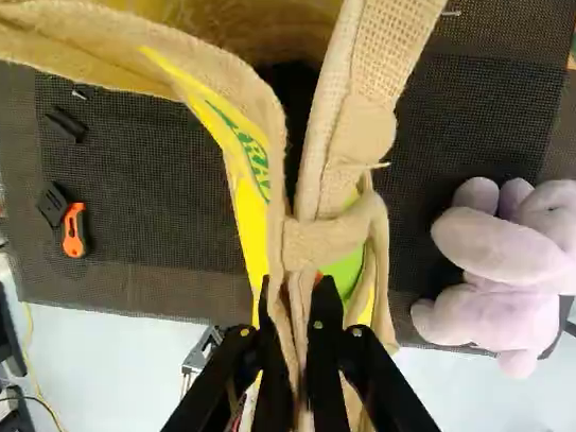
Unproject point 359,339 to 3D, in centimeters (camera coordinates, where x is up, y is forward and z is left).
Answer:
(-5.8, 11.7, -3.3)

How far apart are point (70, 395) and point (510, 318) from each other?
2.125m

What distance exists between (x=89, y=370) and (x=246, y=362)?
1842 millimetres

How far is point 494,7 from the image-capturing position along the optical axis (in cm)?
34.9

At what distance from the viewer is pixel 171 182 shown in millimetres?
444

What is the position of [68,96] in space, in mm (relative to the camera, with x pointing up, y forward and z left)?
(196, 426, 360)

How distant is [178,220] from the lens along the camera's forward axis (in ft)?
1.506

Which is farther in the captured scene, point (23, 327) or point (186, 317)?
point (23, 327)

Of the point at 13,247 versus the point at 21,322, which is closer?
the point at 13,247

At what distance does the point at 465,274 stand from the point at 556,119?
0.921 ft

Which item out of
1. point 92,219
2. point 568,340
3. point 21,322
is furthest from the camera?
point 21,322

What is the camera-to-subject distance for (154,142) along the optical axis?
0.431 meters

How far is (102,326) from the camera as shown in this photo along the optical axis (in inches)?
51.96

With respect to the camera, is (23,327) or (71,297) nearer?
(71,297)

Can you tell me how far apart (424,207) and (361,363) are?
371 millimetres

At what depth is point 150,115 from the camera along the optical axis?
421 mm

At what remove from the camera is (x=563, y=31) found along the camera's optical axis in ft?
1.127

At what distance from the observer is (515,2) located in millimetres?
344

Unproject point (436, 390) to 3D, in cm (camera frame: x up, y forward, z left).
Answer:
(-88.8, 122.3, -75.6)

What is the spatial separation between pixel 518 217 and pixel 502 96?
20.0 cm

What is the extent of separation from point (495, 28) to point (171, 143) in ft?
1.716

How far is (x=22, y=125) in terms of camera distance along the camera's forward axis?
1.467 ft

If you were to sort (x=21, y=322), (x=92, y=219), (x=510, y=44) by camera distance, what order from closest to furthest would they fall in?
(x=510, y=44) < (x=92, y=219) < (x=21, y=322)
